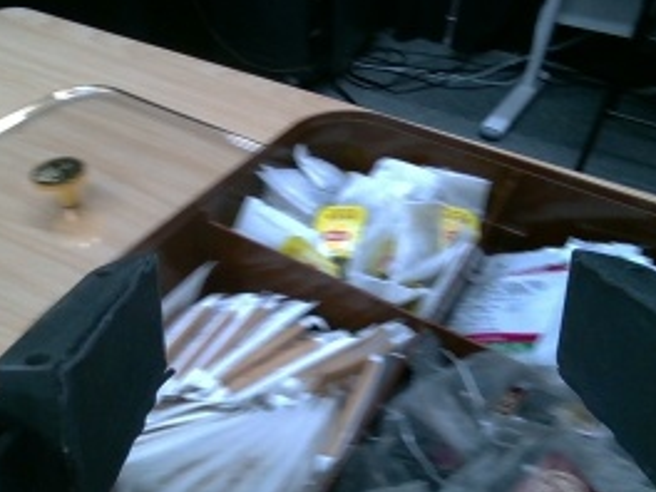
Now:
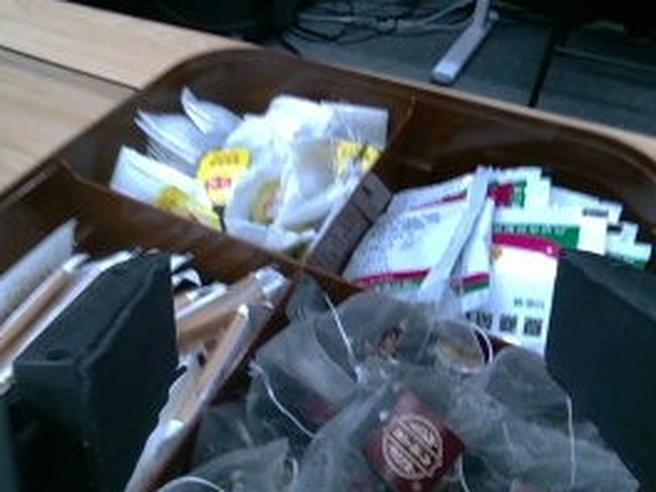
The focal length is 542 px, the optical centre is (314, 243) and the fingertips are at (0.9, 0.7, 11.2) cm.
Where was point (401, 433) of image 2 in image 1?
[547, 486]
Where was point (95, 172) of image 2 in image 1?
[221, 217]
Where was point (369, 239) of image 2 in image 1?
[470, 299]
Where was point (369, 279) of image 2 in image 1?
[477, 337]
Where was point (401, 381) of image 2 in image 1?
[535, 438]
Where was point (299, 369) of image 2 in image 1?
[431, 418]
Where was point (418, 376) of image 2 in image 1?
[550, 435]
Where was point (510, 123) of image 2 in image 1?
[603, 198]
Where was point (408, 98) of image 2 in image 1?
[507, 169]
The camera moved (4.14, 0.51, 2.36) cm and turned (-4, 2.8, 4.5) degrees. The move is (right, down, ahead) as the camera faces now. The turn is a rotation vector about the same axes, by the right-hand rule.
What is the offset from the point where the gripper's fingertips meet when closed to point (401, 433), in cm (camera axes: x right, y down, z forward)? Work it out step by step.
Same point in image 1: (547, 486)
Lens distortion: small
With the camera's turn undone = (547, 486) rotated by (4, -2.8, -4.5) degrees = (526, 421)
Disparity in x = 526 - 401 = 125 px
Pixels from centre = 526 - 314 = 212 px
Depth = (focal length · move right - pixels from centre · move ahead) / disparity = (542 · 4.14 - 212 · 2.36) / 125 = (2243.88 - 500.32) / 125 = 1743.56 / 125 = 13.9 cm
Right of the camera = (x - centre x) · depth / focal length = (401 - 314) · 13.9 / 542 = 2.2 cm
Down from the camera = (y - centre y) · depth / focal length = (433 - 243) · 13.9 / 542 = 4.9 cm
From the fingertips = (right, down, depth) - fingertips = (2.2, 4.9, 13.9) - (0.9, 0.7, 11.2) = (1.3, 4.2, 2.7) cm
Would closing now pinch that exact spot? no
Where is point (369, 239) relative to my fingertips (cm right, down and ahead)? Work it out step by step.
Same point in image 1: (470, 299)
Lens distortion: small
With the camera's turn undone = (470, 299) rotated by (4, -2.8, -4.5) degrees = (444, 249)
Disparity in x = 444 - 369 = 75 px
Pixels from centre = 444 - 314 = 130 px
Depth = (focal length · move right - pixels from centre · move ahead) / disparity = (542 · 4.14 - 130 · 2.36) / 75 = (2243.88 - 306.8) / 75 = 1937.08 / 75 = 25.8 cm
Right of the camera = (x - centre x) · depth / focal length = (369 - 314) · 25.8 / 542 = 2.6 cm
Down from the camera = (y - centre y) · depth / focal length = (239 - 243) · 25.8 / 542 = -0.2 cm
From the fingertips = (right, down, depth) - fingertips = (2.6, -0.2, 25.8) - (0.9, 0.7, 11.2) = (1.7, -0.9, 14.6) cm
Would closing now pinch that exact spot? no
